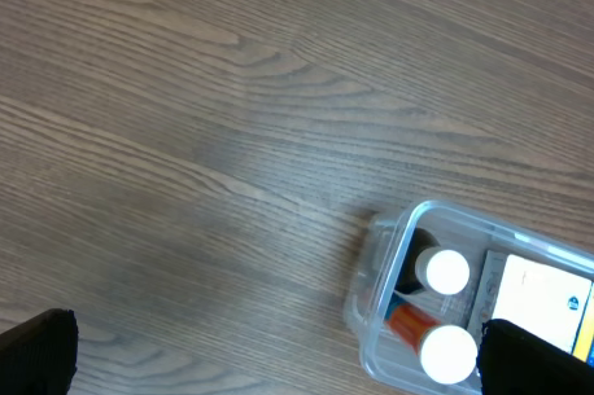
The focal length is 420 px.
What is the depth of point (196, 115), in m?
0.372
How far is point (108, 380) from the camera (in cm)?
35.7
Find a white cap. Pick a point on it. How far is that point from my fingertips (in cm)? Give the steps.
Where the fingertips would meet: pixel (272, 334), depth ~ 9.5 cm
White cap: pixel (449, 346), depth ~ 24.7 cm
Forward = object depth - fingertip depth = 24.7 - 9.5 = 15.2 cm
Right of the fingertips ~ 10.3 cm
Down from the fingertips ~ 6.1 cm
Straight-line distance = sqrt(forward**2 + right**2 + down**2) = sqrt(15.2**2 + 10.3**2 + 6.1**2) = 19.3 cm
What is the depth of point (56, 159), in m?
0.357
